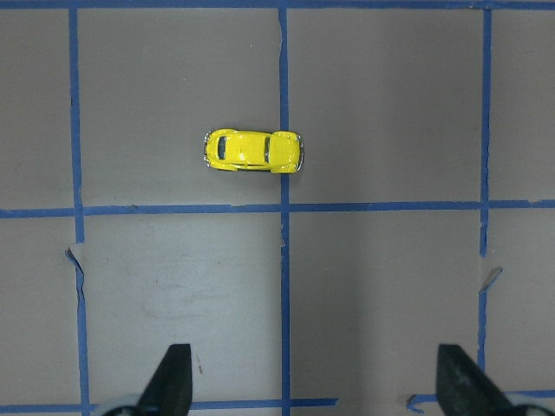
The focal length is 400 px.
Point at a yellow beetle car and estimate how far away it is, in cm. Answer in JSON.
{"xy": [276, 152], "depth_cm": 43.8}
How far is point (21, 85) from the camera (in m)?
0.45
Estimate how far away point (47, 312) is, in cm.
47.0
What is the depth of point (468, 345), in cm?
49.2
